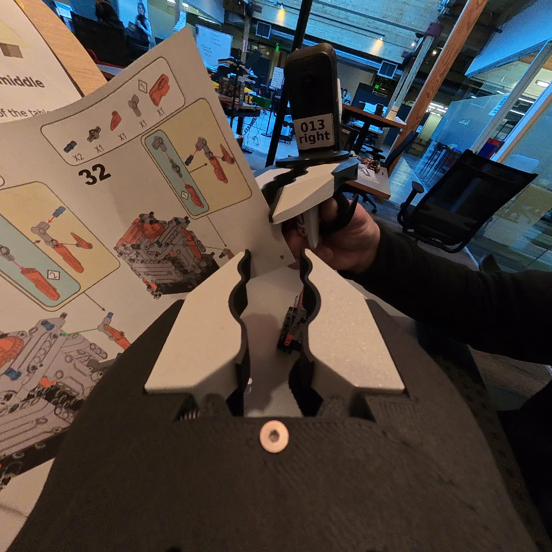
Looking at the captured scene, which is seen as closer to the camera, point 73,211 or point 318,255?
point 73,211

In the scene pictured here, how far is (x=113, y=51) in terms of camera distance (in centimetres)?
237.5

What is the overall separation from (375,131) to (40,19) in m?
6.05

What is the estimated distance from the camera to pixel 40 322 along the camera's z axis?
0.295 feet

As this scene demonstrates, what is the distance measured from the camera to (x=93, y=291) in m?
0.11

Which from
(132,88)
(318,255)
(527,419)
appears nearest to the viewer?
(132,88)

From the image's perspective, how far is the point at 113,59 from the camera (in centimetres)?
240.0

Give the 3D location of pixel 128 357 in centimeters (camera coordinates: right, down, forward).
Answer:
(-4.5, 2.5, 7.0)

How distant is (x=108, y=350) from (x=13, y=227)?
2.44 inches

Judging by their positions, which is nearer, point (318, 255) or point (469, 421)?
point (469, 421)

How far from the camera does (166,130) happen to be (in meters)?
0.11

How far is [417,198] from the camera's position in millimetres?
3996

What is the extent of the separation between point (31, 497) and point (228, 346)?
0.08 m

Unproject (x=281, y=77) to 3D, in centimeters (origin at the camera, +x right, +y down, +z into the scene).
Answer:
(10.9, -407.1, 474.9)

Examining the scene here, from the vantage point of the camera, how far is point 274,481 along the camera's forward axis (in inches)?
1.69

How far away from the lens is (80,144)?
0.11 metres

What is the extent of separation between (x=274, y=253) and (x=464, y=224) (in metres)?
2.19

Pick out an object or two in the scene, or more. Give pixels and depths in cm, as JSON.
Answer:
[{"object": "small dark brick assembly", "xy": [294, 325], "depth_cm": 32.5}, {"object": "booklet", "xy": [134, 179], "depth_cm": 11.7}]
